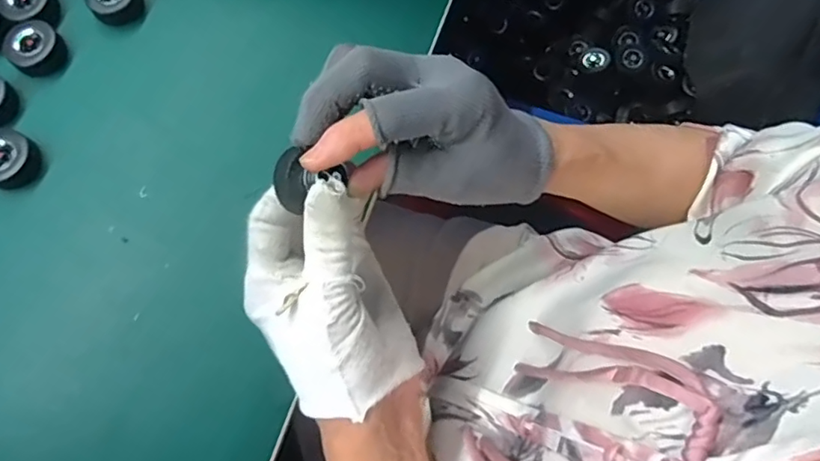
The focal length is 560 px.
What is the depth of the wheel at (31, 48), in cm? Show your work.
Edge pixels: (2, 48), (66, 48)
Actual size ≈ 4.6 cm
Size in the image = 66 − 2 = 64 px
Depth = focal length × actual size / size in the image = 560 × 4.6 / 64 = 40.2 cm
